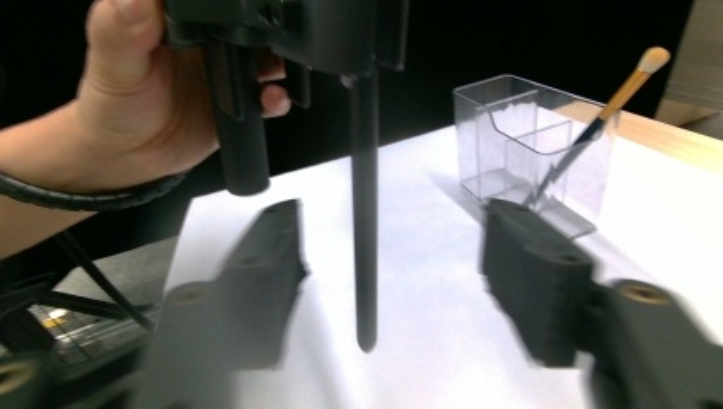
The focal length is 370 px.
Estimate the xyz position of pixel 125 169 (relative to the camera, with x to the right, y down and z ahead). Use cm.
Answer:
(-13.0, -1.9, 20.3)

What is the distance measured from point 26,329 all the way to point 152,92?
5.046 ft

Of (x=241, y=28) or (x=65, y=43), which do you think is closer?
(x=241, y=28)

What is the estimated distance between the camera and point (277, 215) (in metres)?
0.093

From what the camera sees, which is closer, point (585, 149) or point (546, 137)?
point (585, 149)

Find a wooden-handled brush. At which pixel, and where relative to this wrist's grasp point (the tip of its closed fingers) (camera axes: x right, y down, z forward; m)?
[623,94], offset (0.161, -0.077, 0.125)

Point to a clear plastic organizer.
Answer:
(527,145)

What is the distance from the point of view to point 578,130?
281mm

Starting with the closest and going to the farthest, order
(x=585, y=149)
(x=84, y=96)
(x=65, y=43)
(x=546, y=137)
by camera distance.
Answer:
(x=84, y=96), (x=585, y=149), (x=546, y=137), (x=65, y=43)

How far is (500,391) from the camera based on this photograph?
0.680 ft

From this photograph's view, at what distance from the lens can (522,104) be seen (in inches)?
12.24

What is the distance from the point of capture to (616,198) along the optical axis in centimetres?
32.1

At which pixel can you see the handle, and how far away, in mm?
[365,212], 109 mm

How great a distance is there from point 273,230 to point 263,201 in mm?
371

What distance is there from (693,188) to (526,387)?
24.7 centimetres

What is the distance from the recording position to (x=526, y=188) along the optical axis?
27.3cm

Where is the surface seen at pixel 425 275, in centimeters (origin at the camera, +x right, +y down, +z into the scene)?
(5.1, 5.6, 29.4)

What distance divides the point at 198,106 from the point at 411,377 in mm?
198

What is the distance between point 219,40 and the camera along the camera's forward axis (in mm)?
132

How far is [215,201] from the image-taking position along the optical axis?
1.535ft
